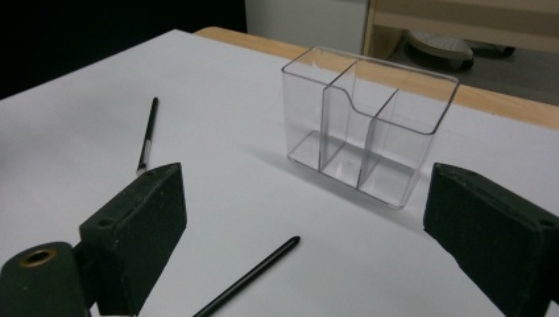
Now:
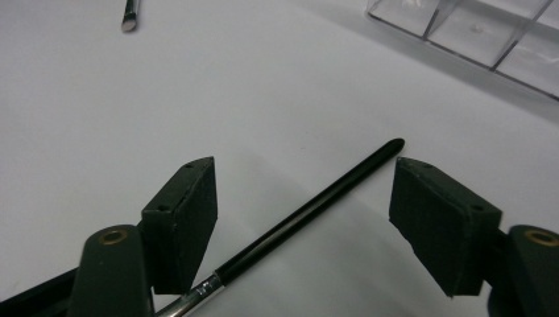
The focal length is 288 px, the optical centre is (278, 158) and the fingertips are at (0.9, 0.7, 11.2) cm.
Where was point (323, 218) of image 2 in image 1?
[246, 290]
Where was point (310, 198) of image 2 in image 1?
[240, 278]
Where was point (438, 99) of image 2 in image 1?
[323, 210]
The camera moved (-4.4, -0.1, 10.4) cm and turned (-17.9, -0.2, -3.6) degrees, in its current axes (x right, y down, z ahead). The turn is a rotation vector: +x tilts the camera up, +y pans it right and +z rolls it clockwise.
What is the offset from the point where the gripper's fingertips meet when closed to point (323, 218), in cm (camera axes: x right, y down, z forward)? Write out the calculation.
Match in image 1: (246, 290)
Lens distortion: small
Corrected for the turn = (246, 290) rotated by (17.9, 0.2, 3.6) degrees = (245, 190)
Disparity in x = 245 - 323 = -78 px
Pixels from centre = 245 - 278 = -33 px
Depth = (focal length * move right - pixels from centre * move ahead) / disparity = (288 * (-4.4) - (-33) * 10.4) / (-78) = (-1267.2 - (-343.2)) / (-78) = -924 / (-78) = 11.8 cm
Right of the camera = (x - centre x) * depth / focal length = (323 - 278) * 11.8 / 288 = 1.8 cm
Down from the camera = (y - centre y) * depth / focal length = (218 - 158) * 11.8 / 288 = 2.5 cm
From the fingertips = (right, down, depth) - fingertips = (1.8, 2.5, 11.8) - (0.9, 0.7, 11.2) = (0.9, 1.8, 0.6) cm
Would closing now pinch that exact spot? no
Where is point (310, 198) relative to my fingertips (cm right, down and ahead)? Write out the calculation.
Match in image 1: (240, 278)
Lens distortion: small
Corrected for the turn = (240, 278) rotated by (17.9, 0.2, 3.6) degrees = (240, 179)
Disparity in x = 240 - 310 = -70 px
Pixels from centre = 240 - 278 = -38 px
Depth = (focal length * move right - pixels from centre * move ahead) / disparity = (288 * (-4.4) - (-38) * 10.4) / (-70) = (-1267.2 - (-395.2)) / (-70) = -872 / (-70) = 12.5 cm
Right of the camera = (x - centre x) * depth / focal length = (310 - 278) * 12.5 / 288 = 1.4 cm
Down from the camera = (y - centre y) * depth / focal length = (198 - 158) * 12.5 / 288 = 1.7 cm
From the fingertips = (right, down, depth) - fingertips = (1.4, 1.7, 12.5) - (0.9, 0.7, 11.2) = (0.5, 1.0, 1.3) cm
Would closing now pinch that exact spot? maybe
